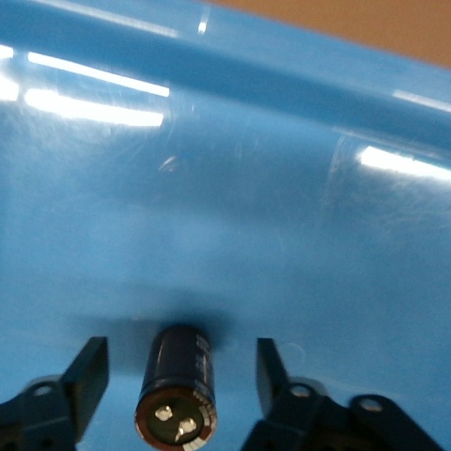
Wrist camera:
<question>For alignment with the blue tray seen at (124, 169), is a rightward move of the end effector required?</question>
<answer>Nope.</answer>
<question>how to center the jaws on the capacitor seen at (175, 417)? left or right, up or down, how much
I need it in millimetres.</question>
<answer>Left 0mm, down 3mm.</answer>
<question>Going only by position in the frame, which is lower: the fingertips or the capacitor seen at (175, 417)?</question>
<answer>The capacitor seen at (175, 417).</answer>
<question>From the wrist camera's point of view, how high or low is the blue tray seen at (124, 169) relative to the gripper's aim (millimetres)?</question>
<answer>Up 88mm.</answer>
